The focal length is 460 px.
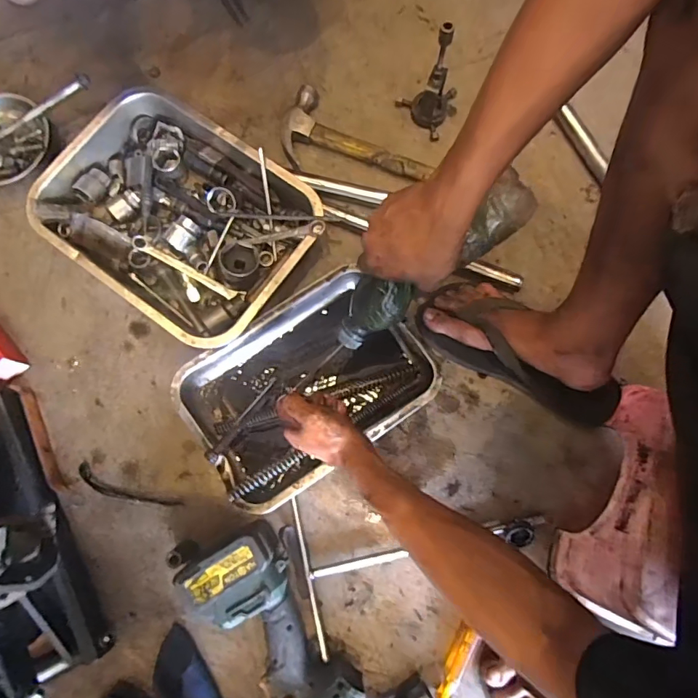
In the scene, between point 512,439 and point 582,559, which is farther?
point 512,439

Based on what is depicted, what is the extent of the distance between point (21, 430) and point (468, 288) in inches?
24.47

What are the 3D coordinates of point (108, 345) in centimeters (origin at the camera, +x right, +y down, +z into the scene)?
(-33.7, -0.5, 65.1)

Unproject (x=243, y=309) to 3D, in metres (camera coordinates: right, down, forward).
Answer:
(-0.141, -0.053, 0.619)

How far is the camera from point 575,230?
26.71 inches

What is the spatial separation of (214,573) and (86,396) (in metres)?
0.302

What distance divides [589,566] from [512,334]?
27.6 centimetres

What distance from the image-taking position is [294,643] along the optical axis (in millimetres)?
534

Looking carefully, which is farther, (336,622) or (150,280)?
(150,280)

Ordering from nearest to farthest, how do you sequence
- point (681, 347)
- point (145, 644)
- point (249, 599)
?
point (681, 347) < point (249, 599) < point (145, 644)

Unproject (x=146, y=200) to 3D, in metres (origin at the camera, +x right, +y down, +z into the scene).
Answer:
(-0.288, -0.212, 0.660)

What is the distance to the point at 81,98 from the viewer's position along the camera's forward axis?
73.8 centimetres

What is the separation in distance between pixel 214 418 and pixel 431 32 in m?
0.691

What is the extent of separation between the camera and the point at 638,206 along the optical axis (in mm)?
329

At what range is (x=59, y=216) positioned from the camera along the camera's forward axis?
24.82 inches

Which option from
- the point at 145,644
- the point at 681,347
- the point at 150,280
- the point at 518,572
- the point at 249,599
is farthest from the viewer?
the point at 150,280

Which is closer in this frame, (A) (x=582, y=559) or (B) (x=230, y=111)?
(A) (x=582, y=559)

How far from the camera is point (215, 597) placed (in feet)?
1.691

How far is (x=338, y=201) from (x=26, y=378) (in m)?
0.501

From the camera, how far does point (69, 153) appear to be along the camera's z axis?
64.4 cm

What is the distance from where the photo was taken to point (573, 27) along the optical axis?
25.8 centimetres

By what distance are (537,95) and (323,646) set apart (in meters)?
0.613

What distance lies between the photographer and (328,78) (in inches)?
29.20
